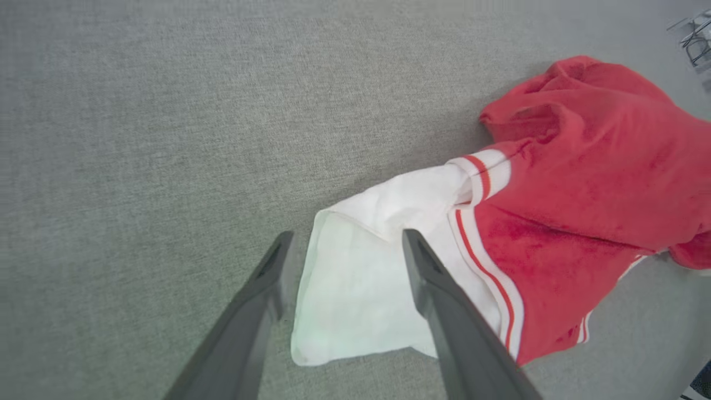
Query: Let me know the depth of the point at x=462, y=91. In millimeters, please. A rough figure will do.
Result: 206 mm
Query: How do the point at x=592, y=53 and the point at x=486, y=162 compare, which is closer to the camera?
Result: The point at x=486, y=162
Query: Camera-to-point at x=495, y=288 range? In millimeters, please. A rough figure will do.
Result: 156 mm
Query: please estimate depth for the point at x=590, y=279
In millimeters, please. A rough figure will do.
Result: 173 mm
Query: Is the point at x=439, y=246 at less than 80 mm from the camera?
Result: Nope
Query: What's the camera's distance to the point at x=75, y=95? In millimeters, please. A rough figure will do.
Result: 133 mm
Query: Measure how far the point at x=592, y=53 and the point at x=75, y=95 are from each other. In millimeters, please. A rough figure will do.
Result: 437 mm
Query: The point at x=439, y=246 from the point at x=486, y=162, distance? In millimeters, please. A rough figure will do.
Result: 57 mm
